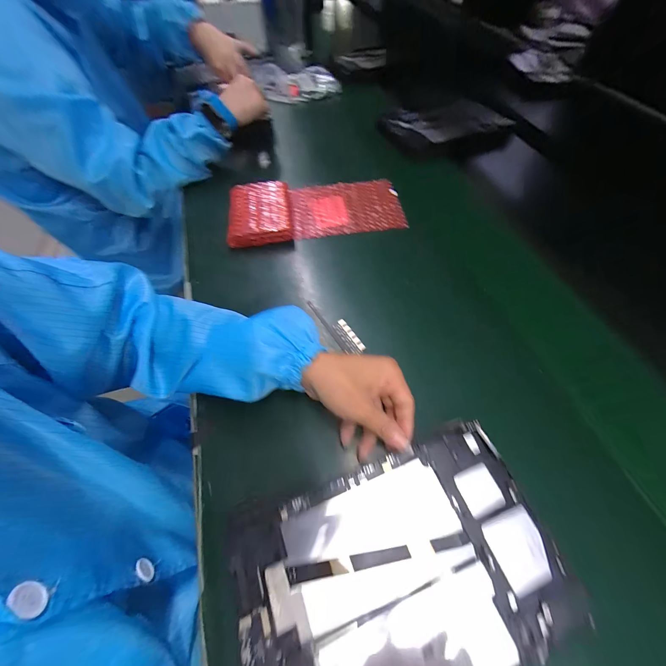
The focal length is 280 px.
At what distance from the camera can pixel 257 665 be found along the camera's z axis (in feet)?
0.640

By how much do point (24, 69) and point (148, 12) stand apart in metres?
0.376

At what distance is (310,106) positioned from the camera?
71.0cm

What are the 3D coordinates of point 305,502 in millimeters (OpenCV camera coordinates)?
(-23, 144, 244)

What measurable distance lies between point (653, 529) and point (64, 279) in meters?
0.671

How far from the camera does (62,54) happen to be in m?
0.413

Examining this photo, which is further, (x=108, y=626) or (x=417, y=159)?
(x=417, y=159)

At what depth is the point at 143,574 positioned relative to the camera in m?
0.252

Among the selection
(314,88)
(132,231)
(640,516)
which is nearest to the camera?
(640,516)

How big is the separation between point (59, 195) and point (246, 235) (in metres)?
0.403

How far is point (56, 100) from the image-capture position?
40.9 cm

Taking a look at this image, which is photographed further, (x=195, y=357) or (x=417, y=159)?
(x=417, y=159)

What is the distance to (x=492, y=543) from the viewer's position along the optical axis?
8.90 inches

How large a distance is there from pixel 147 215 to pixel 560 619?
0.727 meters

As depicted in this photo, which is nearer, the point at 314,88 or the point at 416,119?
the point at 416,119

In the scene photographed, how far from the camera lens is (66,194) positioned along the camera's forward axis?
519 millimetres

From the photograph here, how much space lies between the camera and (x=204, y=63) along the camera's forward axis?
610 mm

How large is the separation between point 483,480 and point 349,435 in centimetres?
12.2

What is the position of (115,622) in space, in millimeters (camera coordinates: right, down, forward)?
(-155, 205, 202)

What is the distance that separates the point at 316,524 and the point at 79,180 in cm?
63.4

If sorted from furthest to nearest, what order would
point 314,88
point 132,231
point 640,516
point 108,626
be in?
1. point 314,88
2. point 132,231
3. point 640,516
4. point 108,626

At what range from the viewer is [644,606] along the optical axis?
310 mm

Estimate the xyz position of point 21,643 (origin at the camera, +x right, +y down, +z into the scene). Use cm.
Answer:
(-16.7, 16.6, 15.3)
